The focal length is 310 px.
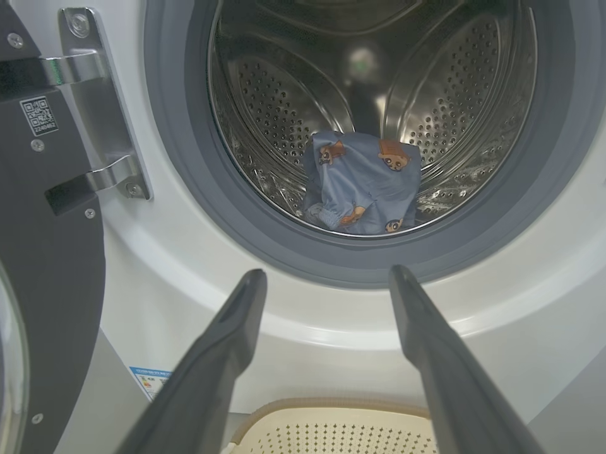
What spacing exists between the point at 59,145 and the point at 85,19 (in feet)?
0.29

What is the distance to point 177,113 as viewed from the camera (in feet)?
0.81

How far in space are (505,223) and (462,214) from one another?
0.07 m

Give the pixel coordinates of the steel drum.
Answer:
(438, 94)

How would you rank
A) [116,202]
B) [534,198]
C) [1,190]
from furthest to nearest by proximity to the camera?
[116,202]
[534,198]
[1,190]

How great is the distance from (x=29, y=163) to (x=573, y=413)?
76.0 cm

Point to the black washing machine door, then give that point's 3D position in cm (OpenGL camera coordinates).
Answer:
(8, 251), at (-17.4, -1.5, -19.4)

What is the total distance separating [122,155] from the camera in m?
0.27

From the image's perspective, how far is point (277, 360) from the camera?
0.39 metres

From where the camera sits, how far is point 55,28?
0.21 metres

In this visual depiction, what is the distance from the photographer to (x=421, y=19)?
0.47 m

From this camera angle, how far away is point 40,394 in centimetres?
22.6

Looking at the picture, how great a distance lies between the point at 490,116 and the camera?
527mm

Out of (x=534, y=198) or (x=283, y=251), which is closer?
(x=534, y=198)

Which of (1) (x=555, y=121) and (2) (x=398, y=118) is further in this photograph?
(2) (x=398, y=118)

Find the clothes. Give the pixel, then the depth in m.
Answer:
(362,182), 0.388 m

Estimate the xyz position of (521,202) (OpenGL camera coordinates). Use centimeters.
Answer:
(18.8, 2.1, -25.0)

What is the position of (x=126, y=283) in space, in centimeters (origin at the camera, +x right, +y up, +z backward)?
(-18.2, -5.8, -33.9)

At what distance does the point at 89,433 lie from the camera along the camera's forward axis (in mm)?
481

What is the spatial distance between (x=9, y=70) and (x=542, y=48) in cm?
37.1
